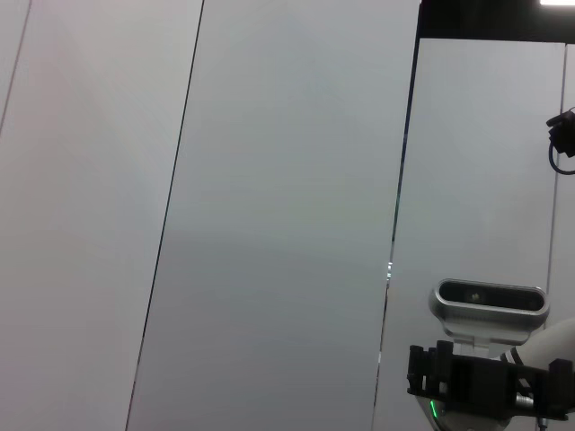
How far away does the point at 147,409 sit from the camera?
823 mm

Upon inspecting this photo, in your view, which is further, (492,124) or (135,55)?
(492,124)

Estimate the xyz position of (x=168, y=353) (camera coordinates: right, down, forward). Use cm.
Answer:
(-17.2, 20.5, 83.4)

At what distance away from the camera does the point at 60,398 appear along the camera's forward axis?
2.207ft

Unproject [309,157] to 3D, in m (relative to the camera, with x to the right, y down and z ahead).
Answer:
(0.044, -0.097, 0.869)

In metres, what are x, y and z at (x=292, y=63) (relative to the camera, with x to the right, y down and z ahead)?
(0.018, -0.257, 0.908)

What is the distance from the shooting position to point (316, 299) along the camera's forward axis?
0.830 metres

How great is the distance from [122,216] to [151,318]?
0.173 meters

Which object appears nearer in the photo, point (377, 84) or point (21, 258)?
point (21, 258)

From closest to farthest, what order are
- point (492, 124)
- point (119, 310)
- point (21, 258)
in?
point (21, 258) → point (119, 310) → point (492, 124)

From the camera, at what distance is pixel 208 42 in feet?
3.091

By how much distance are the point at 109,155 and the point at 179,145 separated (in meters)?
0.178

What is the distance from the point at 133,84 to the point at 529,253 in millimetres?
673

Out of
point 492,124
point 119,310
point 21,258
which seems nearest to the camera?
point 21,258

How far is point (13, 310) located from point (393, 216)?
543 millimetres

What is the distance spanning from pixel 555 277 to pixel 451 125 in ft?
0.997

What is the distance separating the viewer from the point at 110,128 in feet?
2.421

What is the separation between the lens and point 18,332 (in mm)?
601

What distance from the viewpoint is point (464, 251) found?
90.0 centimetres

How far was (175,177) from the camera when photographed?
35.12 inches

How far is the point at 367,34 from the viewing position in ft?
2.947

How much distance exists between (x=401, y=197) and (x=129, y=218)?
427 millimetres
